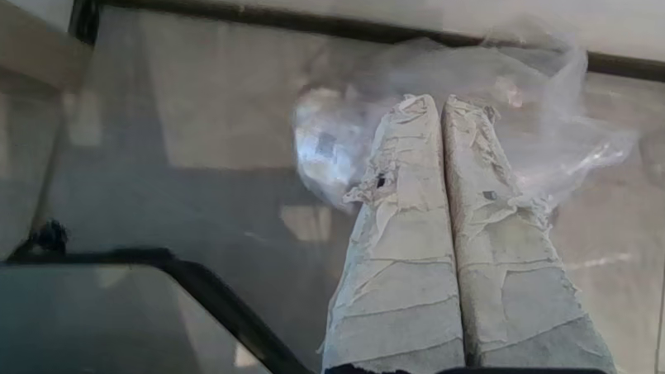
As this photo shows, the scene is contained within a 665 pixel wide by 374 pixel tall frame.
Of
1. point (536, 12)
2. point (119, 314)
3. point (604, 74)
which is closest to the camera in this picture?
point (119, 314)

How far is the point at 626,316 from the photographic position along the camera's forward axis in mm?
615

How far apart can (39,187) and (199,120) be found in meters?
0.235

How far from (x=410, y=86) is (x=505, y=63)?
0.119 m

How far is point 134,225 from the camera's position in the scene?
0.740 meters

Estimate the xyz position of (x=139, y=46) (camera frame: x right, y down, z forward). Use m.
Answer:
(-0.268, -0.198, 0.766)

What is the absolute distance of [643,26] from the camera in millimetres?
527

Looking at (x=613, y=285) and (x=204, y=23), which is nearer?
(x=613, y=285)

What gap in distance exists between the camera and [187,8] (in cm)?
74.8

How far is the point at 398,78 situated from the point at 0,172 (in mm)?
560

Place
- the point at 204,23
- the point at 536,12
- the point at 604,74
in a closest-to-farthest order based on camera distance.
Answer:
the point at 536,12, the point at 604,74, the point at 204,23

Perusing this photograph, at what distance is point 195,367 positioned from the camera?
0.462 metres

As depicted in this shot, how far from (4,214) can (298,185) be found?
1.317ft

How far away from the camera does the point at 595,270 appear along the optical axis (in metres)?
0.626

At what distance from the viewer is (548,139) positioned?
439 mm

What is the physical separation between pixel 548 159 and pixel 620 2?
205 mm

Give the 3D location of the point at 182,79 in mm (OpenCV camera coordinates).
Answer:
(-204, -149, 750)

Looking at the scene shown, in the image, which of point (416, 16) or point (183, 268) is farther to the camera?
point (416, 16)

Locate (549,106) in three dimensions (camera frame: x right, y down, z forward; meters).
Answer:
(0.212, -0.079, 0.498)

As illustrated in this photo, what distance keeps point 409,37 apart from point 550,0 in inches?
8.36

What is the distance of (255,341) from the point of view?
476 mm

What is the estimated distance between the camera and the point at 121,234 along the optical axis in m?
0.741

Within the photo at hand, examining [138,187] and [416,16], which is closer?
[416,16]
